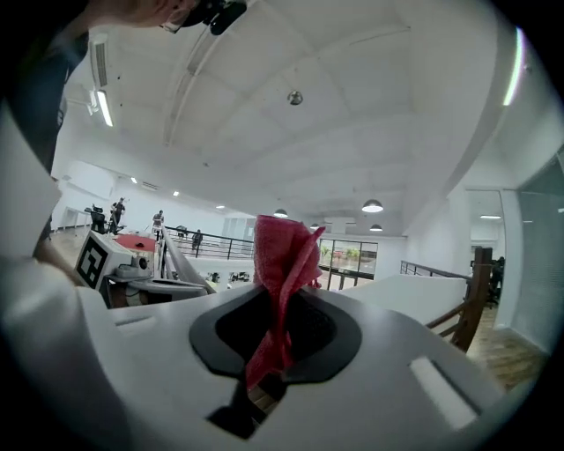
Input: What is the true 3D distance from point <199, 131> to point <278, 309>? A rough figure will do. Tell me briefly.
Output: Measured in 3D, the distance from point <199, 131> to point <278, 309> is 385 centimeters.
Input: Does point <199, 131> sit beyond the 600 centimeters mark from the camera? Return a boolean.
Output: False
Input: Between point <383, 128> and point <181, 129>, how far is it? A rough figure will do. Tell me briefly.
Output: Measured in 3D, the distance from point <181, 129> to point <383, 128> is 437 centimeters.
